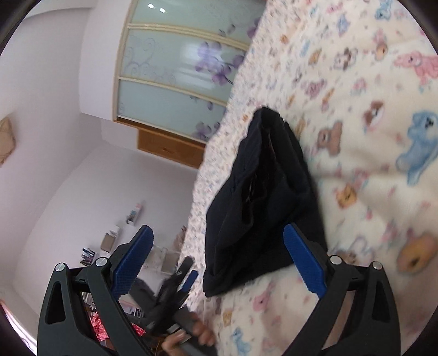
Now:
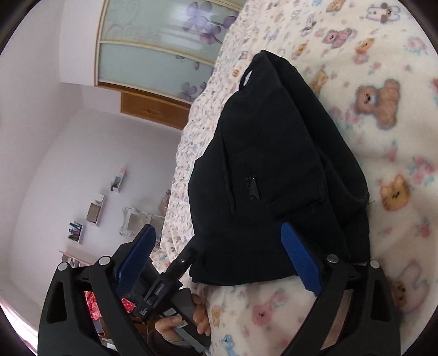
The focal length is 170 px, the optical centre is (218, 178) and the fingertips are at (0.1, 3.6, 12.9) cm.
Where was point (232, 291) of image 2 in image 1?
[240, 292]
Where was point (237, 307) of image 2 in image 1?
[243, 303]
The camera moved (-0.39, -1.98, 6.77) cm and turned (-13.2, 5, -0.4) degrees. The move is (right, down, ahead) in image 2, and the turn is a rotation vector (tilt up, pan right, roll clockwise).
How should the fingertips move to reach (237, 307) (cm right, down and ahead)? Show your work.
In image 1: (243, 303)
Lens distortion: noticeable, but triangulation still works here
With the camera's turn undone = (243, 303) rotated by (13.2, -5, 0.4) degrees = (225, 250)
Parallax in y = 250 − 307 = -57 px
Pixels from centre = 250 − 178 = 72 px
Depth = (focal length × move down − pixels from centre × move ahead) / parallax = (170 × (-1.98) − 72 × 6.77) / (-57) = (-336.6 − 487.44) / (-57) = -824.04 / (-57) = 14.5 cm
Right of the camera ≈ 2.0 cm
Down from the camera ≈ 14.1 cm
Offset = (right, down, depth) − fingertips = (2.0, 14.1, 14.5) − (0.1, 3.6, 12.9) = (1.9, 10.5, 1.6) cm
Between the fingers? no
